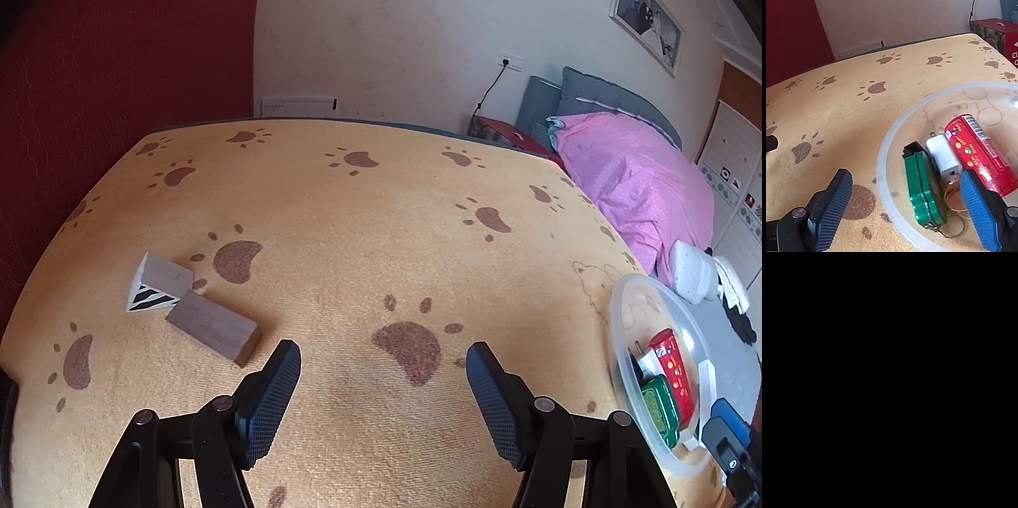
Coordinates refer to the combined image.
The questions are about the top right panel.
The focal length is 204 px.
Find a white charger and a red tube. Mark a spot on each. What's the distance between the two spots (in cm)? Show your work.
White charger: pixel (944, 157), depth ≈ 18.2 cm
Red tube: pixel (982, 154), depth ≈ 16.5 cm
Offset in the image plane ≈ 3.1 cm
Depth offset = 18.2 - 16.5 = 1.7 cm
Straight-line distance = sqrt(offset in the image plane^2 + depth offset^2) = sqrt(3.1^2 + 1.7^2) = 3.5 cm
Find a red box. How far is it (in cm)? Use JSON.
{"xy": [1015, 45], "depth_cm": 112.6}
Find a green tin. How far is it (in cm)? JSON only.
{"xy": [924, 191], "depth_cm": 14.6}
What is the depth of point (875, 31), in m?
1.58
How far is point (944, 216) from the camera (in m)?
0.14
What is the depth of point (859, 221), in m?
0.18
